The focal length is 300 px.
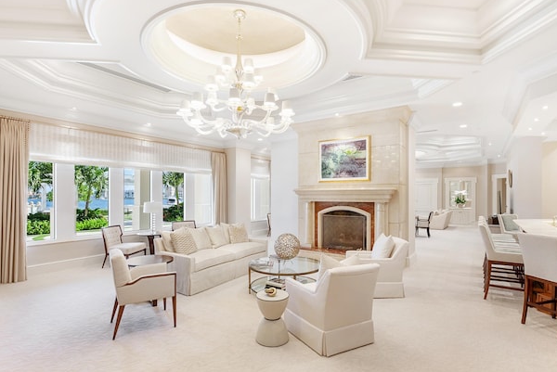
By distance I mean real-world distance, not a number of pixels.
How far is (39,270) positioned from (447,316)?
6.63 meters

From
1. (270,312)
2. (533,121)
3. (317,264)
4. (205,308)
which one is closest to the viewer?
(270,312)

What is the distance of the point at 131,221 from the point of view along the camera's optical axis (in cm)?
711

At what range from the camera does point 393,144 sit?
5874 millimetres

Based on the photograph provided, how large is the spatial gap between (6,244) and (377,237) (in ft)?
21.2

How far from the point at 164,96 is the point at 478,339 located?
6193 mm

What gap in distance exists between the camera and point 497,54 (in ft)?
11.2

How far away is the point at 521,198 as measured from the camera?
7521 millimetres

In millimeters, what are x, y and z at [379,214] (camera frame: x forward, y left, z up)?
(5917, -1970, -565)

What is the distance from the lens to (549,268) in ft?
10.3

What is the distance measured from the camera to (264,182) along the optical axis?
11028mm

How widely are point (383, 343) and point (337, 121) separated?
4535 mm

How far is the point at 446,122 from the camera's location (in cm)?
652

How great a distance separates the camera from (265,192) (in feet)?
36.3

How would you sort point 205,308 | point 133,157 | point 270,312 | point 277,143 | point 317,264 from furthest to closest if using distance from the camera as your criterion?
1. point 277,143
2. point 133,157
3. point 317,264
4. point 205,308
5. point 270,312

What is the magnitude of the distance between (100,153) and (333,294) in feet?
18.8

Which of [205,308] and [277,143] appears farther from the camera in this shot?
[277,143]

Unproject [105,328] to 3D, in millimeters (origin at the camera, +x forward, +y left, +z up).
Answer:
(3278, 1866, -1543)

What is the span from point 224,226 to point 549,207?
8.66m

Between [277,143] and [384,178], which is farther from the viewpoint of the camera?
[277,143]

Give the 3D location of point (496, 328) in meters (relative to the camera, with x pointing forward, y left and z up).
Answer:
(3.23, -2.33, -1.53)

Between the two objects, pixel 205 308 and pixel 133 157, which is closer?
pixel 205 308

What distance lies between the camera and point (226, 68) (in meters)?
3.61
